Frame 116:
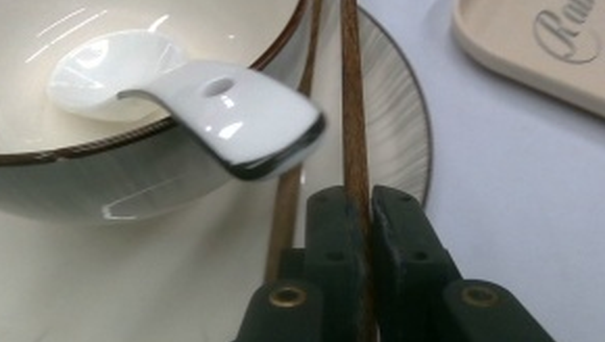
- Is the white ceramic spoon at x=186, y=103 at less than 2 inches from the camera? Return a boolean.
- False
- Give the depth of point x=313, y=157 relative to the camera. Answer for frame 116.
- Point x=313, y=157 lies at roughly 6.5 inches from the camera.
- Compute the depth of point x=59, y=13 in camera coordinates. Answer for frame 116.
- The camera sees point x=59, y=13 at a depth of 6.0 inches.
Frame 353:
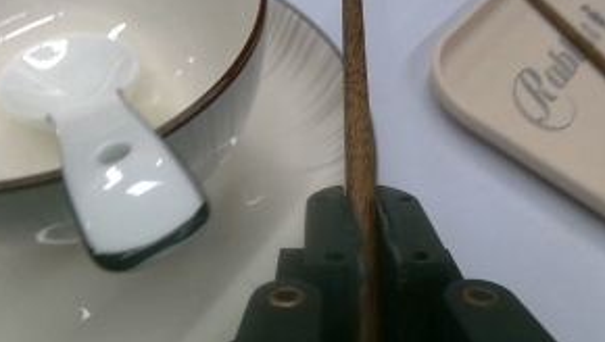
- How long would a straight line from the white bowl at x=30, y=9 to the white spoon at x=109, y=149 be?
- The real-world distance between the white bowl at x=30, y=9 and the white spoon at x=109, y=149 is approximately 4.1 inches.
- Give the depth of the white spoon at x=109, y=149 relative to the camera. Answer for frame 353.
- The image puts the white spoon at x=109, y=149 at a depth of 2.9 inches.
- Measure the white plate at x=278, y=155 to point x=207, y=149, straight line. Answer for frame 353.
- The actual distance between the white plate at x=278, y=155 and point x=207, y=149 is close to 2.5 inches.
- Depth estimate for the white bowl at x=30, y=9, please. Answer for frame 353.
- The range from the camera to the white bowl at x=30, y=9 is 5.8 inches.
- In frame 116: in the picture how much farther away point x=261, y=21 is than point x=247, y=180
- The depth of point x=261, y=21 exceeds that of point x=247, y=180 by 3.2 inches.
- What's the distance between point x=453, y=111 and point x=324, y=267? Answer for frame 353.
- Measured point to point, point x=453, y=111 and point x=324, y=267 are 5.4 inches apart.
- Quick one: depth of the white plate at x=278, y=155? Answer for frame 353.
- The depth of the white plate at x=278, y=155 is 6.7 inches.
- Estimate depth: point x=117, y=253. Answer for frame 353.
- The image puts point x=117, y=253 at a depth of 2.4 inches.
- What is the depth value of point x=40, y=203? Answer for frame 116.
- Point x=40, y=203 lies at roughly 3.8 inches from the camera.
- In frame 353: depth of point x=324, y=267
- The range from the camera to point x=324, y=267 is 2.9 inches.
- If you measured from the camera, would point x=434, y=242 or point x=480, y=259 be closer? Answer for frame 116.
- Comparing how far point x=434, y=242 and point x=480, y=259 are from the camera, the nearer is point x=434, y=242.
